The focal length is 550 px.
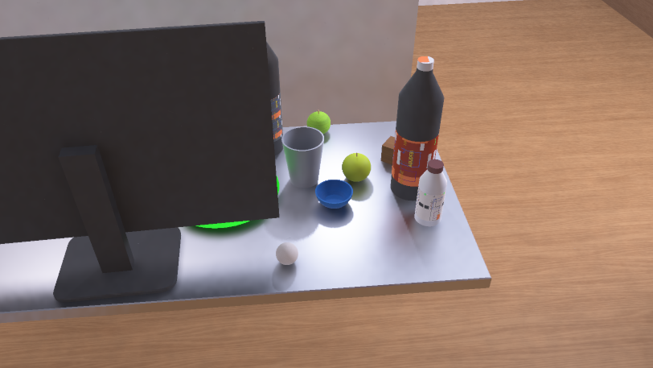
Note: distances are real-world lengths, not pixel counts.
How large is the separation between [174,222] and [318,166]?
0.347 m

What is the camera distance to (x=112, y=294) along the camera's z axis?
0.988 metres

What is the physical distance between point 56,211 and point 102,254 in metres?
0.110

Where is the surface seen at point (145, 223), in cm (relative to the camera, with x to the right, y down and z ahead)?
(-32.8, 7.2, 99.9)

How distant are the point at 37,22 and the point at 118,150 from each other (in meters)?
0.746

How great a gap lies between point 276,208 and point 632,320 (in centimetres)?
159.2

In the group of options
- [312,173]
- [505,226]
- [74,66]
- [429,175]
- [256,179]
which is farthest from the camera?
[505,226]

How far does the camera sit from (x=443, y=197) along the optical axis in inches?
43.28

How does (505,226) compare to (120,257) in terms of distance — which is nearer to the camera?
(120,257)

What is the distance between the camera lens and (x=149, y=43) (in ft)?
2.579

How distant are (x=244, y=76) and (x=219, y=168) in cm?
18.2

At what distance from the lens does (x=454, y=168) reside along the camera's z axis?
2.671m

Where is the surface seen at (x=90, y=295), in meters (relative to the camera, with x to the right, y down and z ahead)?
(-0.423, 0.200, 0.985)

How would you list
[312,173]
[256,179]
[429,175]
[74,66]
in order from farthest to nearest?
[312,173] → [429,175] → [256,179] → [74,66]

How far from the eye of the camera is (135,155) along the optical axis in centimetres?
90.4

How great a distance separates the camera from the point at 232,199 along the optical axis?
991 mm

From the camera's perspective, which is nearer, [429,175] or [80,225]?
[80,225]

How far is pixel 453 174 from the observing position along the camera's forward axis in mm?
2637

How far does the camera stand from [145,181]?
36.98 inches

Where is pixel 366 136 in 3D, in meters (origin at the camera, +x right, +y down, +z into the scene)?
(0.100, -0.119, 1.386)

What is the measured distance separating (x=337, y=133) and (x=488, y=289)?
3.459 feet

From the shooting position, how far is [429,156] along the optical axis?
113.2 cm
